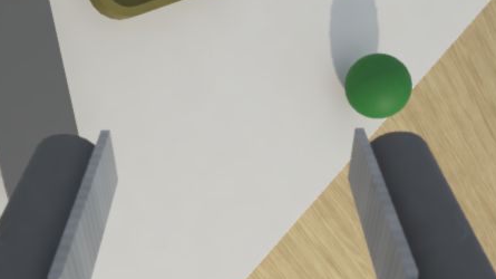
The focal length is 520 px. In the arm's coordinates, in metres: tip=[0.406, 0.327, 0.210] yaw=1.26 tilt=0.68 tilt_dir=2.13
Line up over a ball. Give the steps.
Ball: pixel (378, 86)
Spot straight below the gripper: (35, 97)
Offset right in the image ≈ 0.258 m
Offset up in the image ≈ 0.003 m
Image right, in the arm's axes = (cos(yaw), sin(yaw)) = (cos(1.26), sin(1.26)) = (0.306, 0.952)
Image up, in the arm's axes = (-sin(yaw), cos(yaw)) = (-0.952, 0.306)
Move = offset right × image right + offset up × image up = 0.258 × (0.306, 0.952) + 0.003 × (-0.952, 0.306) = (0.076, 0.247) m
Target = tip + move = (0.406, 0.327) + (0.076, 0.247) = (0.482, 0.574) m
Length of the move = √(0.076² + 0.247²) = 0.258 m
Lined up already (within 0.02 m)? 0.258 ≥ 0.02, so no
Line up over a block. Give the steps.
Block: pixel (18, 74)
Spot straight below the gripper: (35, 97)
Offset right in the image ≈ -0.009 m
Offset up in the image ≈ 0.014 m
Image right, in the arm's axes = (cos(yaw), sin(yaw)) = (cos(1.26), sin(1.26)) = (0.306, 0.952)
Image up, in the arm's axes = (-sin(yaw), cos(yaw)) = (-0.952, 0.306)
Move = offset right × image right + offset up × image up = -0.009 × (0.306, 0.952) + 0.014 × (-0.952, 0.306) = (-0.016, -0.004) m
Target = tip + move = (0.406, 0.327) + (-0.016, -0.004) = (0.390, 0.323) m
Length of the move = √((-0.016)² + (-0.004)²) = 0.016 m
Lined up already (within 0.02 m)? 0.016 < 0.02, so yes
